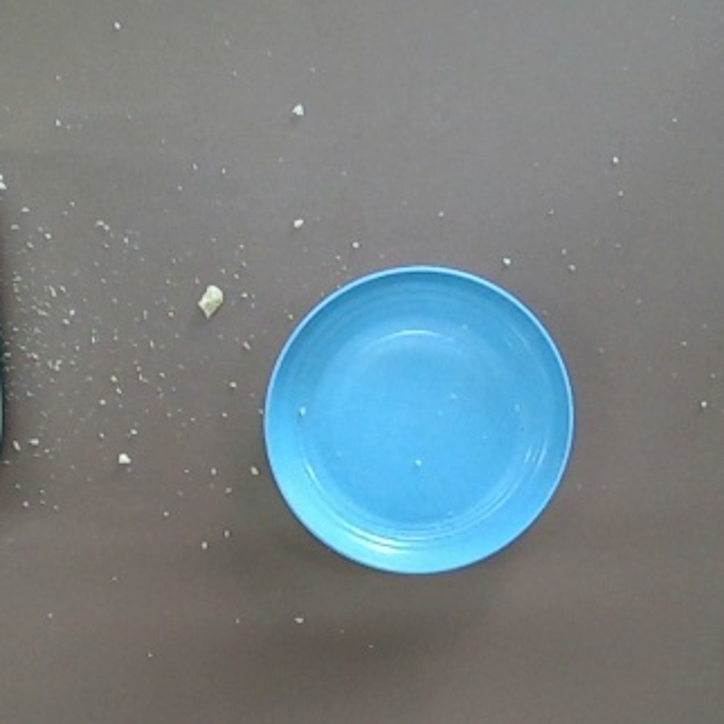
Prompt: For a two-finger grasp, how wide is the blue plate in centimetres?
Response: 19.7

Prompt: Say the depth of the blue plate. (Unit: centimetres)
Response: 57.4

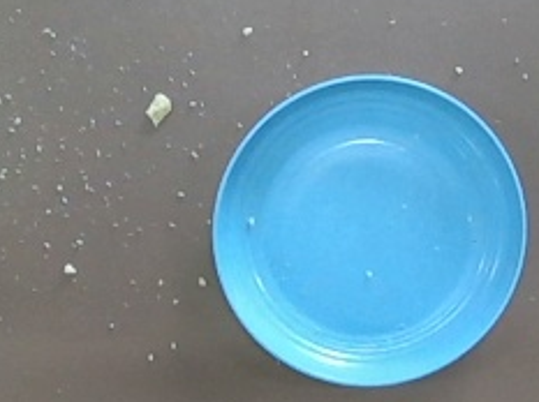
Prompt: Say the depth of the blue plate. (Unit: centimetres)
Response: 58.3

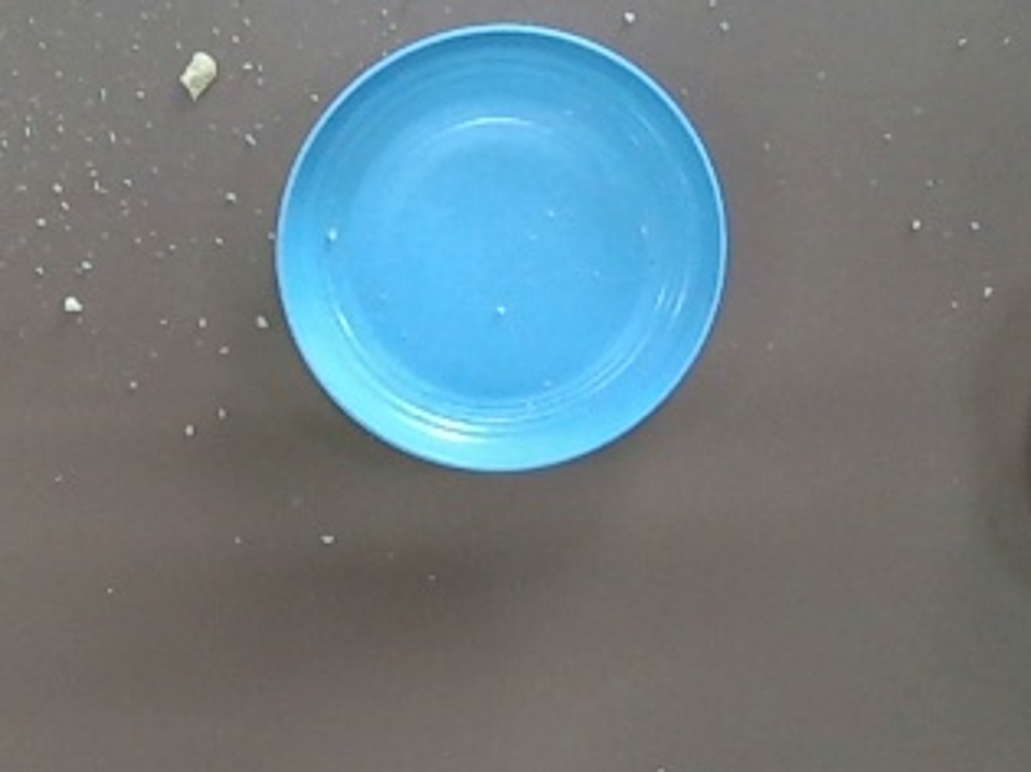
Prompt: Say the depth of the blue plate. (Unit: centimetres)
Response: 57.4

